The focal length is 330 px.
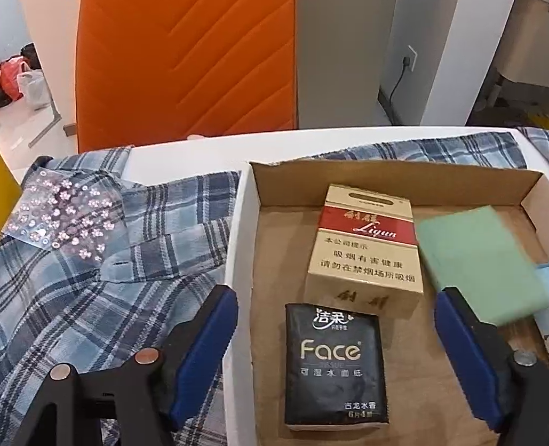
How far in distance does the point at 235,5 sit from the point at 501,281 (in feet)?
1.360

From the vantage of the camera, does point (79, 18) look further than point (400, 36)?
No

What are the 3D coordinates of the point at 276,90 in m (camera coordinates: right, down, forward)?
(-0.001, -0.173, 0.408)

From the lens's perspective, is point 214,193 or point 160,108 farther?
point 160,108

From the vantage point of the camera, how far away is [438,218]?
0.711 feet

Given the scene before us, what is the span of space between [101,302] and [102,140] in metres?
0.412

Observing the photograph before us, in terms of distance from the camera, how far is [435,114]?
1137mm

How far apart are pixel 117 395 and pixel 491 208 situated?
0.852ft

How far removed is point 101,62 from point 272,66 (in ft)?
0.923

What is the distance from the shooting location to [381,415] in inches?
4.93

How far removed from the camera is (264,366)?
16.8 centimetres

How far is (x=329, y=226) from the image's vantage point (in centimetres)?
17.7

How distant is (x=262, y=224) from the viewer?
0.223 m

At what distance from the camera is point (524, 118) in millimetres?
1467

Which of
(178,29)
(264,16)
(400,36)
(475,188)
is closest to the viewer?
(475,188)

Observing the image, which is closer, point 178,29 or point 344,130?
point 344,130

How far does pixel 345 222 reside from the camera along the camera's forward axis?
0.181 meters

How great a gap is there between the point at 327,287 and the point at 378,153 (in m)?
0.163

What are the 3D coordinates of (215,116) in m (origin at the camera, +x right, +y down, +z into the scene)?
(-0.091, -0.155, 0.465)

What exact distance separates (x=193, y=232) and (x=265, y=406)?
0.126 meters

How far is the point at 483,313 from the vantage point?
0.522 feet

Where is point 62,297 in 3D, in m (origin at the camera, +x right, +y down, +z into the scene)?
(-0.140, 0.049, 0.176)

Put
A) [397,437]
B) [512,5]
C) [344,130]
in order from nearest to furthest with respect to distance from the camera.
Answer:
[397,437] < [344,130] < [512,5]
